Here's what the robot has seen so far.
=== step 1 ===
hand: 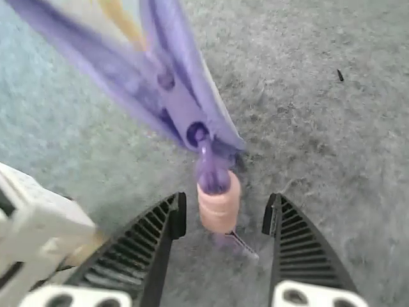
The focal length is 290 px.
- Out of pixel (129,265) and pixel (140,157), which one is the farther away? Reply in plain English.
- It would be pixel (140,157).
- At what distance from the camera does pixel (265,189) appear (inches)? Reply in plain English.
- Pixel (265,189) sits about 9.7 inches away.
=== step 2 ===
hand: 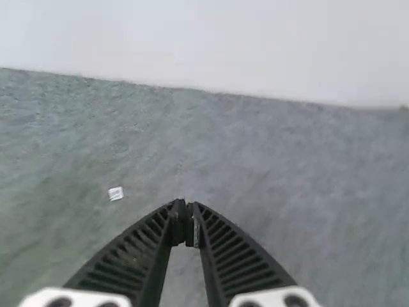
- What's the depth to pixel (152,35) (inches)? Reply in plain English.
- Roughly 14.8 inches from the viewpoint.
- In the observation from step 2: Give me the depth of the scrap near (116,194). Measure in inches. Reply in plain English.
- About 11.6 inches from the camera.
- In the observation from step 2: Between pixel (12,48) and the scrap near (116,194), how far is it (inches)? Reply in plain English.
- I get 10.3 inches.
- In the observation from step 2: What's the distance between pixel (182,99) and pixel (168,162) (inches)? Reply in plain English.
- I'd say 4.0 inches.
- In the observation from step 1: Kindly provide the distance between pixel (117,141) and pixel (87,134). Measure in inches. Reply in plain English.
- 1.4 inches
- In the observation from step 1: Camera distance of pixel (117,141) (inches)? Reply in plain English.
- 11.6 inches or so.
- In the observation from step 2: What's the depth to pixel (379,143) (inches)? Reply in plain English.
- 15.2 inches or so.
